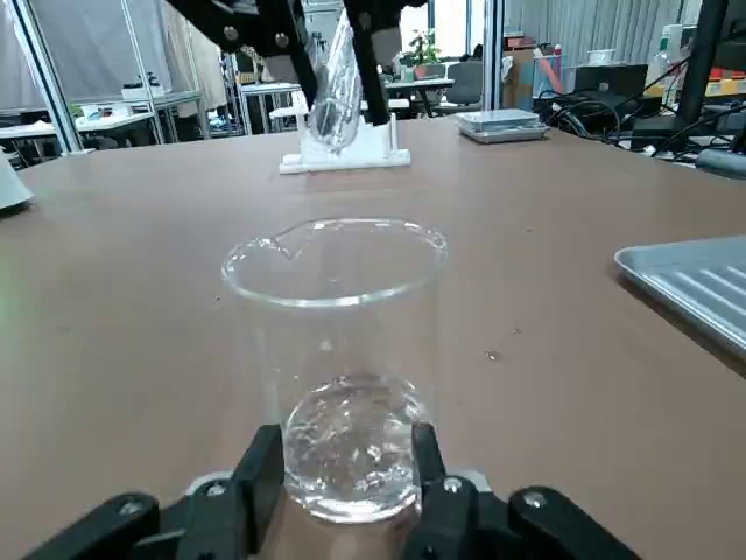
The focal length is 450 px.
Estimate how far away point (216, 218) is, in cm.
55.4
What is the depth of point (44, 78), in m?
1.153
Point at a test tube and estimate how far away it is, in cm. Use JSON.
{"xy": [335, 111], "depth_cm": 29.3}
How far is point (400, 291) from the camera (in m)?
0.161
